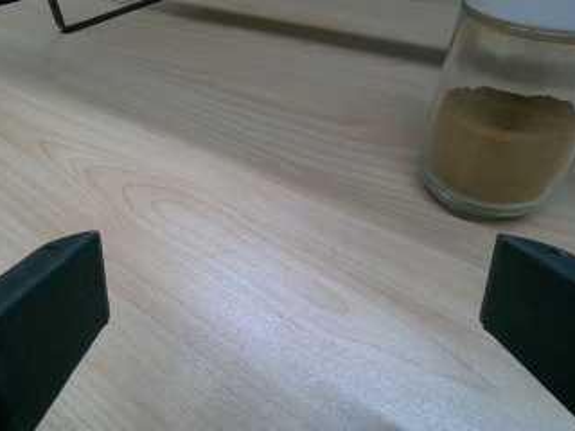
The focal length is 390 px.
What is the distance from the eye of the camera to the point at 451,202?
0.209m

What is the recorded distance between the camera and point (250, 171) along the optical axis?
232mm

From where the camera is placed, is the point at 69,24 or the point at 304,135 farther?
the point at 69,24

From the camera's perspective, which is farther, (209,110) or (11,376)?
(209,110)

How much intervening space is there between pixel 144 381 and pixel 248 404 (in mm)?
39

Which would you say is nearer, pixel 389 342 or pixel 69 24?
pixel 389 342

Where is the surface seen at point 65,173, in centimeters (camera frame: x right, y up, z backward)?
(-13.2, 2.5, -22.2)

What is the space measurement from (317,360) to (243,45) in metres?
0.329

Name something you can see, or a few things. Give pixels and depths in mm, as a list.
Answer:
- jar (521, 115): 171 mm

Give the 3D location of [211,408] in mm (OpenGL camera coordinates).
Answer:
(-26, -66, -132)

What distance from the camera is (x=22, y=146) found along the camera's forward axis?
0.241 meters

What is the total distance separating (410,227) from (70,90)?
0.907ft

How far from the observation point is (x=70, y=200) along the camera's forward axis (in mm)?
206

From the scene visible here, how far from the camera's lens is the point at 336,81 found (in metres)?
0.328

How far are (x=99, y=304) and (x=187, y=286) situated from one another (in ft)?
0.273

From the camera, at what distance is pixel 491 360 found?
0.501 feet

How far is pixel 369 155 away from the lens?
25.0 centimetres

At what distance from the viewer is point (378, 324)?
0.161 meters
